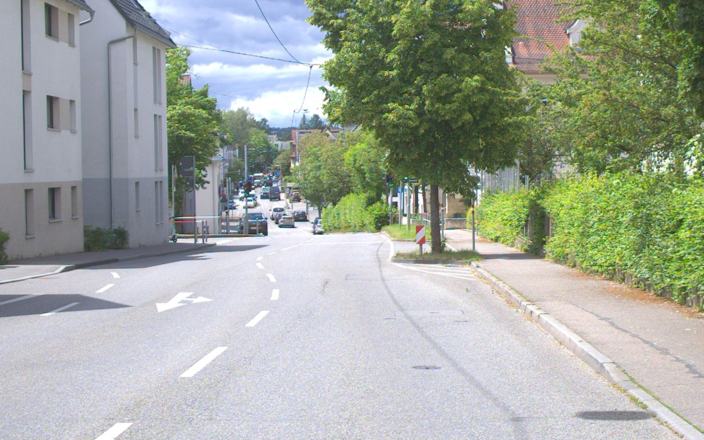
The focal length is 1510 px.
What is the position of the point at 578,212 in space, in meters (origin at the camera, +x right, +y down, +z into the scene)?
(5.10, -0.18, 33.93)

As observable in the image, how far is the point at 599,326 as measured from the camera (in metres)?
17.8

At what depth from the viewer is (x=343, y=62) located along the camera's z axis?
40680 millimetres

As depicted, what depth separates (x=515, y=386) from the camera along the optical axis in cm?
1295

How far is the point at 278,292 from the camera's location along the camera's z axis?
2723 centimetres

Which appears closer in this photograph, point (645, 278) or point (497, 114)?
point (645, 278)

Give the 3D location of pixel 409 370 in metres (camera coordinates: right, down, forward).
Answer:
(0.54, 1.42, 14.33)

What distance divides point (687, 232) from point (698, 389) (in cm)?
905

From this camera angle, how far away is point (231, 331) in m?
18.9

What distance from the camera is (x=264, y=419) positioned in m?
10.9

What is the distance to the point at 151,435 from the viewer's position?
10.2m

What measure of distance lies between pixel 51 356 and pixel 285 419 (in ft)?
17.3

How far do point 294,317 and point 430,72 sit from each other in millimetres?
20233

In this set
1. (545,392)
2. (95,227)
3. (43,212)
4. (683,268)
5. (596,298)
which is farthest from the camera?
(95,227)

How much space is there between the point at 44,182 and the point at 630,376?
33.6 m

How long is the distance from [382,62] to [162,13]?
25381mm

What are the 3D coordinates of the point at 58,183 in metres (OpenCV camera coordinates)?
(-8.94, -1.10, 46.23)

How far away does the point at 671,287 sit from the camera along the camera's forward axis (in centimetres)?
2091

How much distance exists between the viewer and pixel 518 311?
22083 millimetres

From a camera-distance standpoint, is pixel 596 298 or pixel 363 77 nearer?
pixel 596 298

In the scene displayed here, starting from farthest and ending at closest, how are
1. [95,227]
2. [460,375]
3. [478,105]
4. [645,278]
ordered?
[95,227] → [478,105] → [645,278] → [460,375]

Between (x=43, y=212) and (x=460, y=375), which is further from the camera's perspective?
(x=43, y=212)

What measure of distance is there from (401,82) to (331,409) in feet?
98.4
